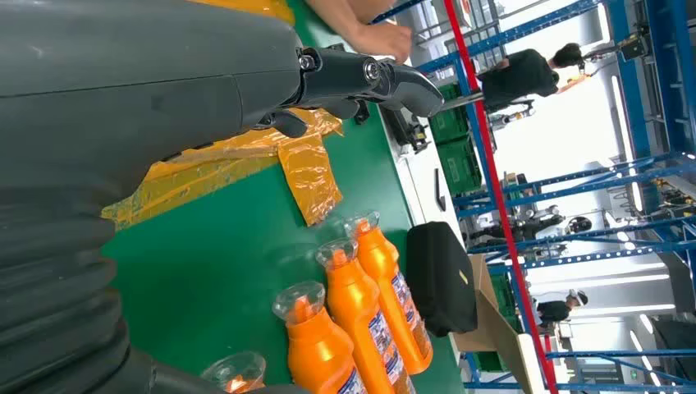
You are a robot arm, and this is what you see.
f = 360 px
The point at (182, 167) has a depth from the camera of 32.0 centimetres.
